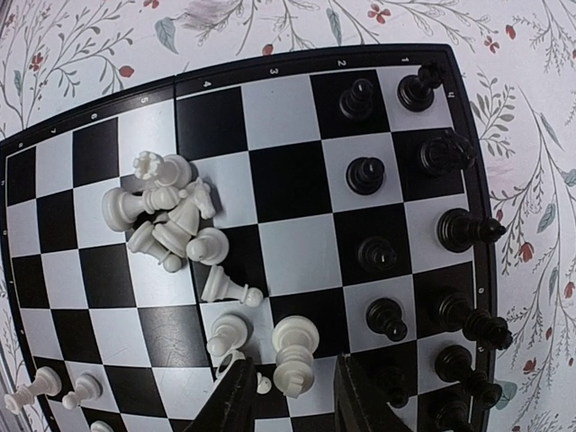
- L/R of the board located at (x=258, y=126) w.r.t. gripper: left
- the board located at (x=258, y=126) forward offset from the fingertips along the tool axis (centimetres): 7.1
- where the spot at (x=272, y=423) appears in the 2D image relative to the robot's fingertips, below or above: below
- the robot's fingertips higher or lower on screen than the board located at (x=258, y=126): lower
